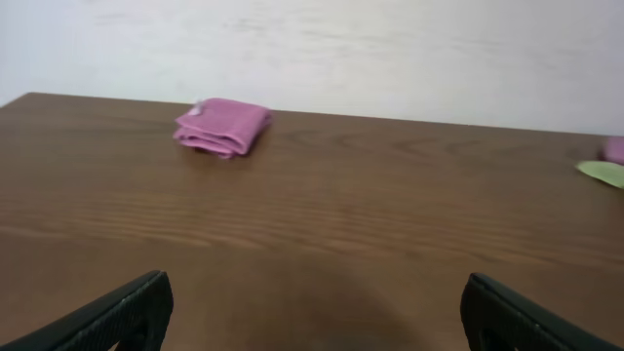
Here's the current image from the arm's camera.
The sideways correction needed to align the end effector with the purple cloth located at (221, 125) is 0.145 m left.
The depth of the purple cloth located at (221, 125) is 0.496 m.
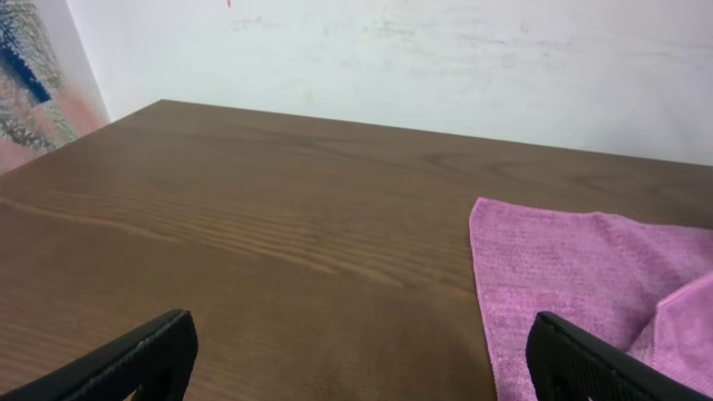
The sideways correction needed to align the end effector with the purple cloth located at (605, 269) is 0.239 m right.
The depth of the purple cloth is 0.347 m.
